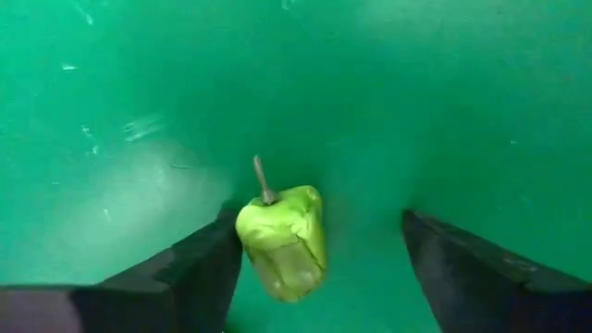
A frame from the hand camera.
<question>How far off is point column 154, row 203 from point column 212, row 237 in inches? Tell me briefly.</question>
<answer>Looks like 1.5 inches.</answer>
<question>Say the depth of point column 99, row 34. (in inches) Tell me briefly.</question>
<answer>3.2 inches or so.</answer>
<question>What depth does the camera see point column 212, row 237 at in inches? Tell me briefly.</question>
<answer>Somewhere near 3.2 inches.</answer>
